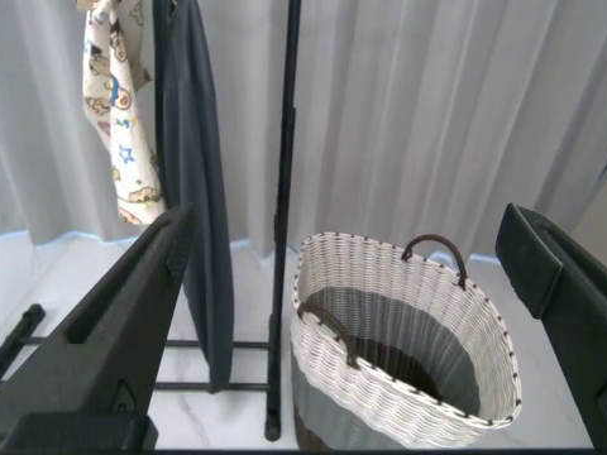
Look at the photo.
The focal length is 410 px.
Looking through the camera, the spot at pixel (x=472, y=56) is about 47.6 in away.
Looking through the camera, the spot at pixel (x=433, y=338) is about 36.5 in away.
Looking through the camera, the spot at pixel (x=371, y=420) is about 26.9 in away.
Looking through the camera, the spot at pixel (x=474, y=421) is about 22.4 in away.
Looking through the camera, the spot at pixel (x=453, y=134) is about 53.2 in away.
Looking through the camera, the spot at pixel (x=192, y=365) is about 44.9 in away.
